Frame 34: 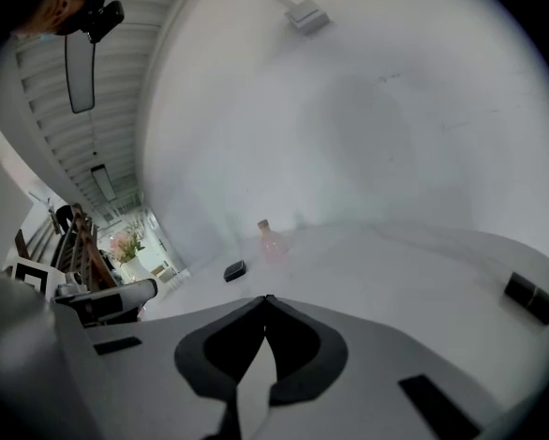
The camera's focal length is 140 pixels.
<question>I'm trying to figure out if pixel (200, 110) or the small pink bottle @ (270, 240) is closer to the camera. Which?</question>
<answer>the small pink bottle @ (270, 240)</answer>
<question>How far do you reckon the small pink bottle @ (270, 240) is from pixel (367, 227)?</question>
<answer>25.1cm</answer>
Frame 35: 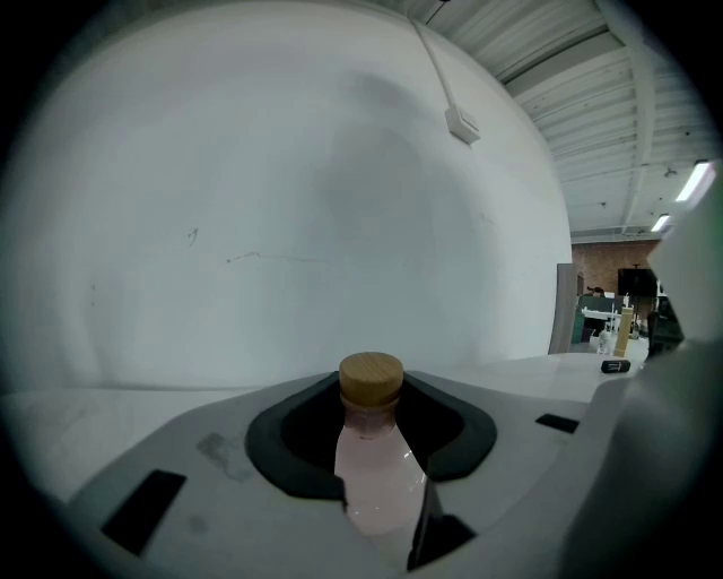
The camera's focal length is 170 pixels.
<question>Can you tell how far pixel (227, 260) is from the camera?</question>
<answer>18.1cm</answer>
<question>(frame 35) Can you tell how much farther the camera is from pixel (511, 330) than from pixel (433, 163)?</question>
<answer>14.5cm</answer>
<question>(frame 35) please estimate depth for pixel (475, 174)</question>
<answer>34.6cm</answer>
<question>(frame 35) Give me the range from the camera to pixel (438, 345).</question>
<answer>31.1cm</answer>
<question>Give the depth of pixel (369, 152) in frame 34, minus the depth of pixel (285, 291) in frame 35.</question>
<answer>8.7cm</answer>
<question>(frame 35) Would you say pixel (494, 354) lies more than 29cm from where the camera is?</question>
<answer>yes</answer>
